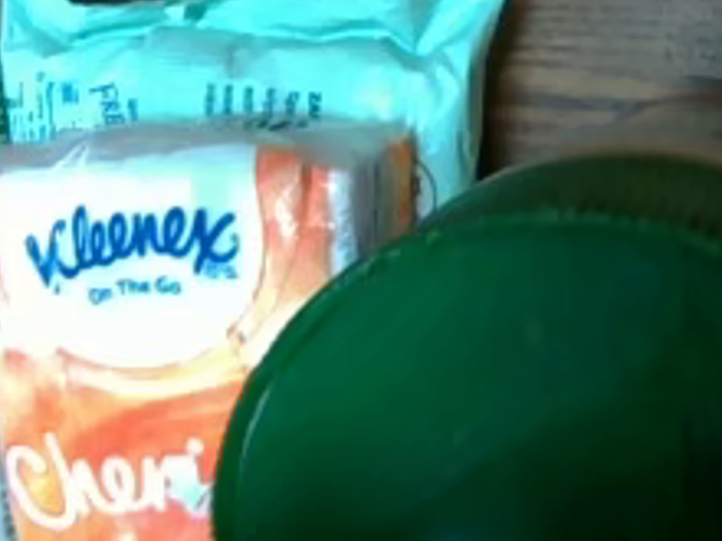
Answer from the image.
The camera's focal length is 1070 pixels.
> Which one is more in the foreground, the spot at pixel (474,457) or the spot at pixel (241,224)?
spot at pixel (474,457)
> distance from camera to the spot at pixel (27,345) in mm? Just the number.
140
> Tell me how far into the scene the spot at pixel (93,329) sits, measured from the camera. Answer in mm. Just the number.
136
> What's the depth of the spot at pixel (63,175) in this frame in mm? Just the number.
136
> Measure how far the spot at pixel (241,224) and the spot at pixel (63,175) are from each other. Answer in mm. Just the number.
25
> What's the z-distance of the spot at pixel (132,460) from the camera in mm? Just the number.
139
> What's the spatial distance between the spot at pixel (27,345) and the spot at pixel (474,457) in mm? Just the number.
75
